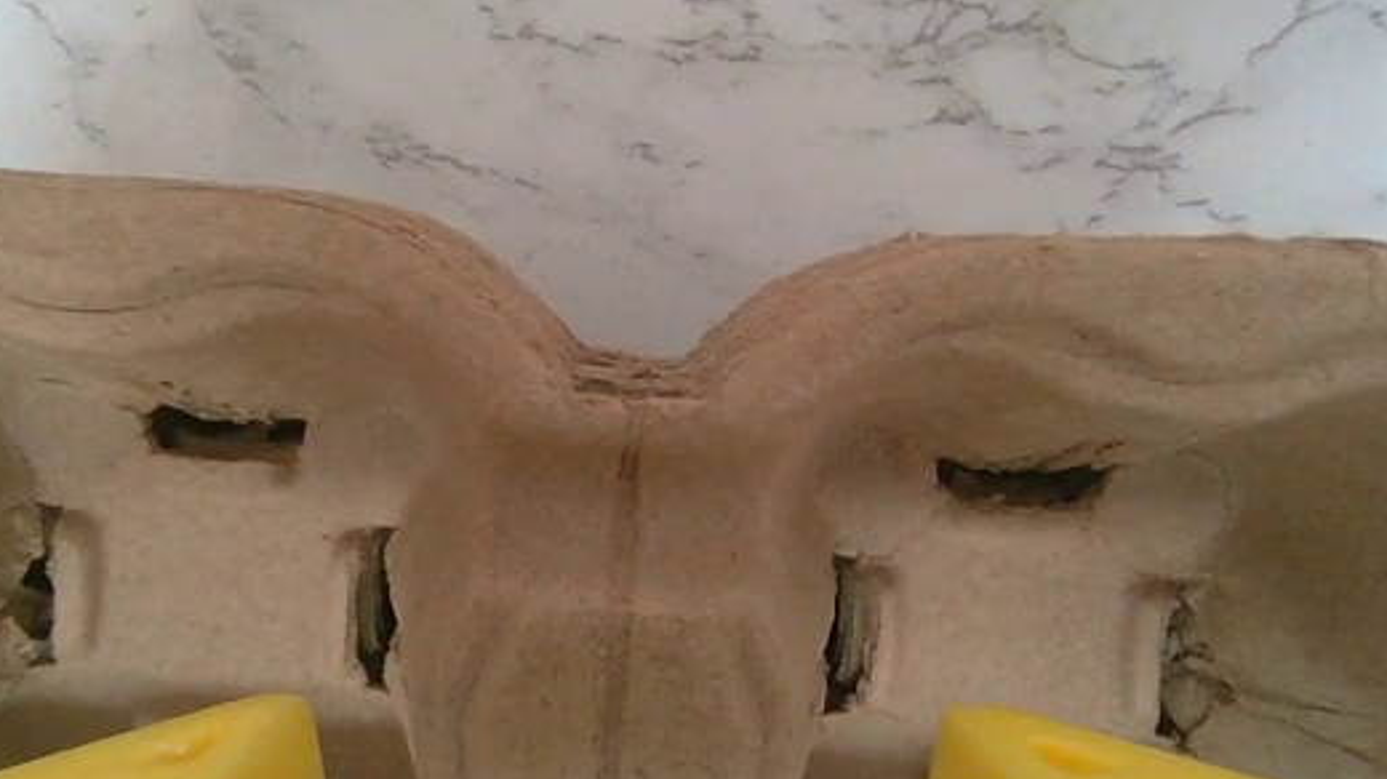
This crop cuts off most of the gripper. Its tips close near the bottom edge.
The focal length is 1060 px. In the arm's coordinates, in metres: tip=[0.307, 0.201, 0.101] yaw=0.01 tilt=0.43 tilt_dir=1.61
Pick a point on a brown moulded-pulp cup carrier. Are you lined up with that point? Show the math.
Brown moulded-pulp cup carrier: pixel (622, 500)
Where the gripper would land: (628, 701)
Gap right in the image ≈ 0.000 m
Gap up in the image ≈ 0.021 m
Image right, in the arm's axes = (cos(yaw), sin(yaw)) = (cos(0.01), sin(0.01)) = (1.000, 0.010)
Image up, in the arm's axes = (-sin(yaw), cos(yaw)) = (-0.010, 1.000)
Move = gap right * image right + gap up * image up = 0.000 * (1.000, 0.010) + 0.021 * (-0.010, 1.000) = (0.000, 0.021) m
New position = tip + move = (0.307, 0.201) + (0.000, 0.021) = (0.307, 0.222) m
Distance to move = sqrt(0.000^2 + 0.021^2) = 0.021 m
Lined up (within 0.02 m)? 0.021 >= 0.02, so no
